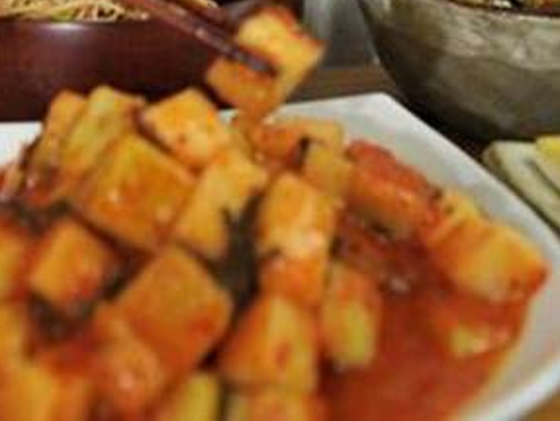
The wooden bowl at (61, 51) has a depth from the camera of 770 mm.
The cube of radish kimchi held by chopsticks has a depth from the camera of 682 mm.
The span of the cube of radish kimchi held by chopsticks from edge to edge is 24 mm.
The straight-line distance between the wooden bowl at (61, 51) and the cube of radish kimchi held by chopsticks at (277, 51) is 116 mm.
